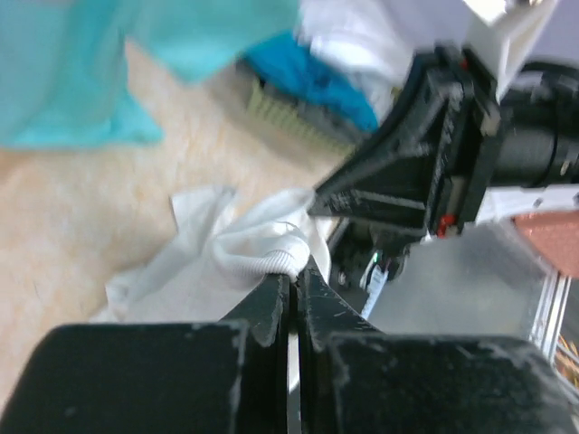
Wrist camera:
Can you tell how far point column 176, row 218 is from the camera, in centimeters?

51.3cm.

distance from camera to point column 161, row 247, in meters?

0.496m.

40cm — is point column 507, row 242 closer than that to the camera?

No.

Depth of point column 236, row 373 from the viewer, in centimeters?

3.2cm.

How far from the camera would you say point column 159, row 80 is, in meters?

0.546m.

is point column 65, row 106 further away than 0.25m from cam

Yes.

